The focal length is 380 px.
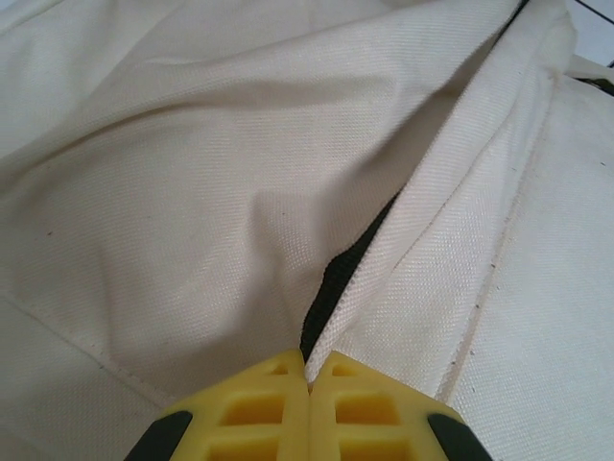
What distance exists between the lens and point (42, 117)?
6.11 inches

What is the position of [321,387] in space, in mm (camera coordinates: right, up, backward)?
(3, -30, -73)

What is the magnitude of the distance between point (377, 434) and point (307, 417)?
12 mm

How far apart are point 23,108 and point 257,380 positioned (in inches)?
6.03

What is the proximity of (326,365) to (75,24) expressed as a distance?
0.182 metres

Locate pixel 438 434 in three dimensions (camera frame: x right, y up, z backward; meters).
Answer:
(0.021, -0.031, -0.059)

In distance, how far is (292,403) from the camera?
6.8 cm

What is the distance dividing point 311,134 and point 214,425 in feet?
0.368

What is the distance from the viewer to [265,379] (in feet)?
0.250

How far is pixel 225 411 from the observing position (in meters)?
0.068

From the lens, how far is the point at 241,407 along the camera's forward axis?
2.84 inches

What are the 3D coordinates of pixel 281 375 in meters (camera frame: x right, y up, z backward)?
(-0.005, -0.030, -0.079)

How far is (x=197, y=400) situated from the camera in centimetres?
6.9

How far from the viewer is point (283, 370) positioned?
0.082m

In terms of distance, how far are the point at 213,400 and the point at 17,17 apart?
173 millimetres

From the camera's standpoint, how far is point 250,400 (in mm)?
72

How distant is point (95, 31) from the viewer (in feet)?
0.554
